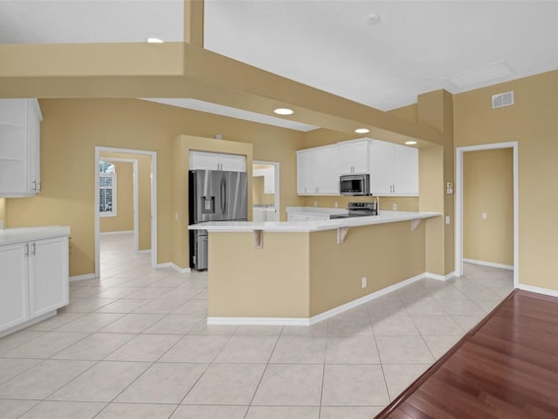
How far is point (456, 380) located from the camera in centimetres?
214

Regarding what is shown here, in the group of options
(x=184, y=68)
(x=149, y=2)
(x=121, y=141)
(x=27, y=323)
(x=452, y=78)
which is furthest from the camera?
(x=121, y=141)

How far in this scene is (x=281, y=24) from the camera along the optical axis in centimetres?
287

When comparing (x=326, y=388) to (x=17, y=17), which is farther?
(x=17, y=17)

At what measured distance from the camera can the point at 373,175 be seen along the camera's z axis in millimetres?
5578

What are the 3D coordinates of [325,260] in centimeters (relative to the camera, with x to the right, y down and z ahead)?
(51, 55, 325)

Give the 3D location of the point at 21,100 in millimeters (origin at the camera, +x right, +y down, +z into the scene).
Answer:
(-2760, -1163, 3215)

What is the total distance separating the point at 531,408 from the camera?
6.12ft

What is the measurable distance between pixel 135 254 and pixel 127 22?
535 cm

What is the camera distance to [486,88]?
4444mm

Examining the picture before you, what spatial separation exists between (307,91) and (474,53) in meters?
2.27

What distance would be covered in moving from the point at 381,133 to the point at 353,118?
78cm

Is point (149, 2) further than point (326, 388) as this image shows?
Yes

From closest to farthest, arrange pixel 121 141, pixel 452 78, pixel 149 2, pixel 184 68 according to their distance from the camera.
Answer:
pixel 184 68
pixel 149 2
pixel 452 78
pixel 121 141

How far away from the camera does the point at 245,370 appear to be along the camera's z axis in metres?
2.26

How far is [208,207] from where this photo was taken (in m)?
5.23

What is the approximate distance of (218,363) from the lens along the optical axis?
2.36m

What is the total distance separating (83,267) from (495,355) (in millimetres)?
5400

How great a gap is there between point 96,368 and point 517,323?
395 centimetres

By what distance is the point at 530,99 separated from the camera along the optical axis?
13.3 feet

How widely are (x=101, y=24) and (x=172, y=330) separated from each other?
3042 mm

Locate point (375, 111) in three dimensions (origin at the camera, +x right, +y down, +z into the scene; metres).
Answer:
(1.09, -1.10, 3.39)

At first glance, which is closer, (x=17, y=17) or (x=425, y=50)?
(x=17, y=17)
